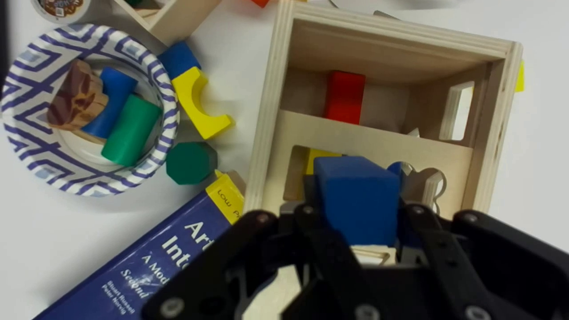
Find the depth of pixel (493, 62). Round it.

I'd estimate 19 centimetres.

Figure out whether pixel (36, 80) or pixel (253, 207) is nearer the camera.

Pixel (253, 207) is in front.

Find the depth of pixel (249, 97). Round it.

Roughly 31 centimetres from the viewpoint.

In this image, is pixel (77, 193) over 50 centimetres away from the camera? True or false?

False.

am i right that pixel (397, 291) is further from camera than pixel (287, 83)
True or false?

False.

